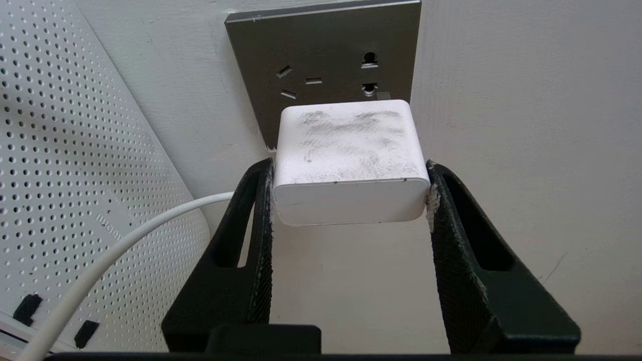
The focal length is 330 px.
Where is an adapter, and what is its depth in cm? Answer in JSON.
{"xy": [349, 150], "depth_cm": 12.4}
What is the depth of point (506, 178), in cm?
22.0
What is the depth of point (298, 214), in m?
0.13
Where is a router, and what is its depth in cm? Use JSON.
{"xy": [60, 176], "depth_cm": 13.7}
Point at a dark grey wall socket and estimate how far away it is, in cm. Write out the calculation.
Location: (325, 50)
Opposite edges: (243, 82), (414, 65)
Size in pixels = √((414 - 243)² + (82 - 65)²) = 172 px
True size ≈ 7.8 cm
Depth = focal length × true size / size in pixels = 330 × 7.8 / 172 = 15.0 cm
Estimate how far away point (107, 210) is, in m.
0.16
